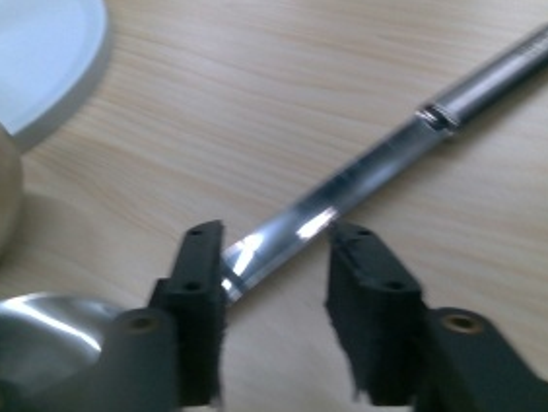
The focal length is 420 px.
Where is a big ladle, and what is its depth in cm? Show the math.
Position in the image: (372, 171)
Endpoints: (389, 134), (411, 163)
Size in the image = √((411 - 389)² + (163 - 134)²) = 36 px
Real size ≈ 1.6 cm
Distance = focal length × real size / size in the image = 420 × 1.6 / 36 = 18.7 cm
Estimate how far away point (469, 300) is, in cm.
14.9
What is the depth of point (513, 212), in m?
0.166
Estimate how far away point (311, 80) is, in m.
0.217
